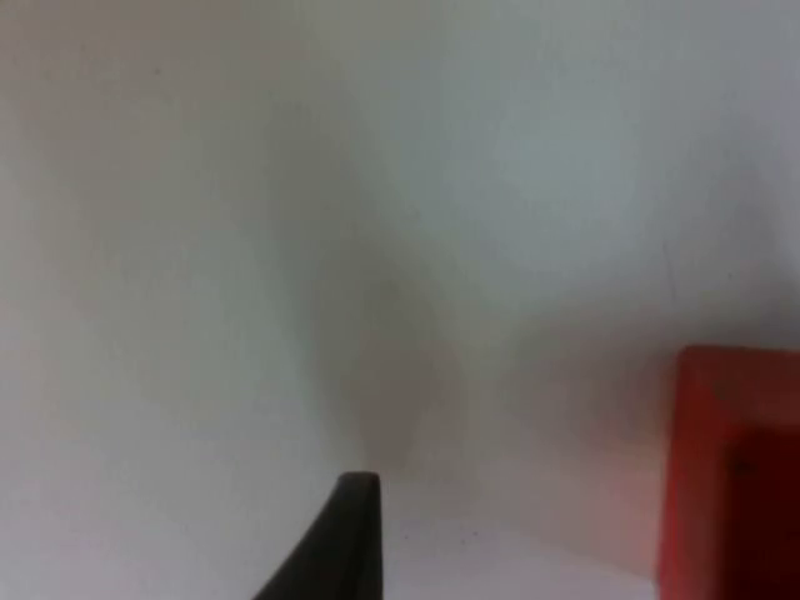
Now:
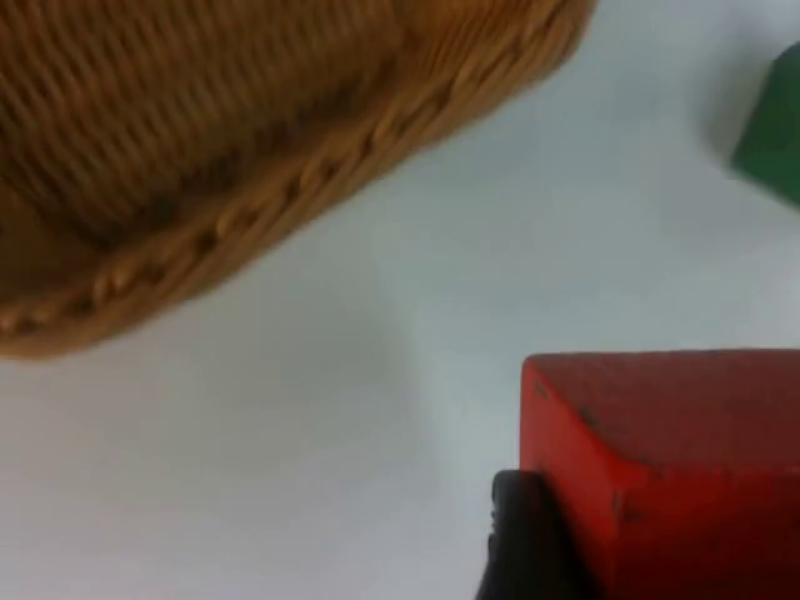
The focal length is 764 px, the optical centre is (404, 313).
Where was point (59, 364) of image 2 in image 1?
out of view
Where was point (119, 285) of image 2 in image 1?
out of view
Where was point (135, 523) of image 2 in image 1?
[70, 428]
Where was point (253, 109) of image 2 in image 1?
out of view
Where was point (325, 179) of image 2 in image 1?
out of view
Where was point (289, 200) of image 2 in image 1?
out of view
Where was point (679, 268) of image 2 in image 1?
out of view
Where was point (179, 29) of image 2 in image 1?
out of view
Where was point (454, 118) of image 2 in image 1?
out of view
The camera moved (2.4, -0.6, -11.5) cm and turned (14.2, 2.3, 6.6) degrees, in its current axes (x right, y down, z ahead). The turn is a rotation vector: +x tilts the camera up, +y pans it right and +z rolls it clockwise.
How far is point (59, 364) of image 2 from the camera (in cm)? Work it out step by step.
In image 1: out of view, so can't triangulate
Estimated depth ≈ 23.5 cm
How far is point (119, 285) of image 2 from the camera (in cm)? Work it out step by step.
In image 1: out of view, so can't triangulate
Estimated depth ≈ 17.6 cm
